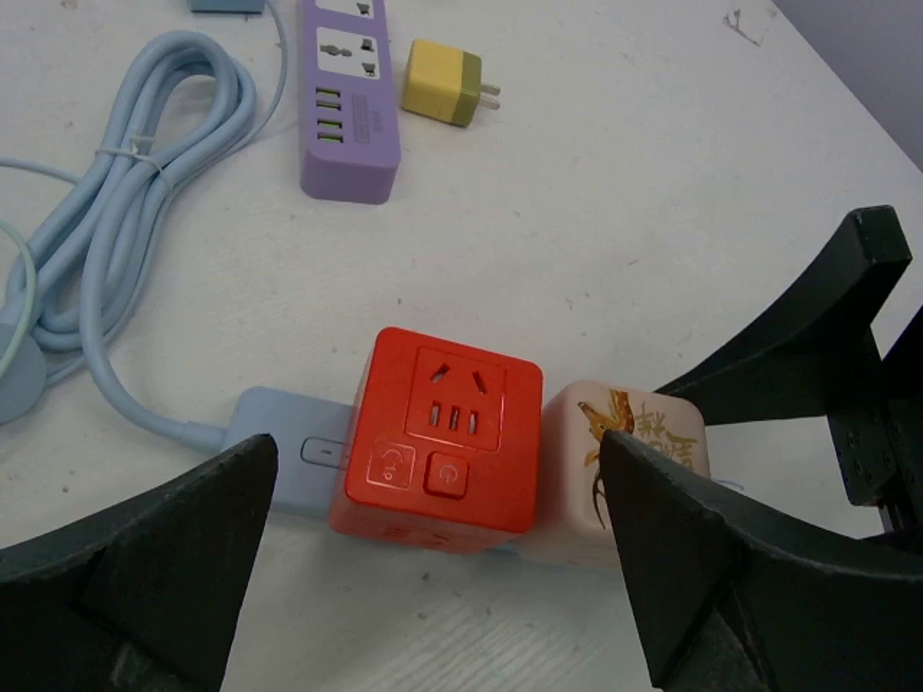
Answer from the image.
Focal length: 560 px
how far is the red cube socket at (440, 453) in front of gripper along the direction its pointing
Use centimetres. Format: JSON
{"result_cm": 1.0}
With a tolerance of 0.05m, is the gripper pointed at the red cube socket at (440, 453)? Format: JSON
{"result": true}
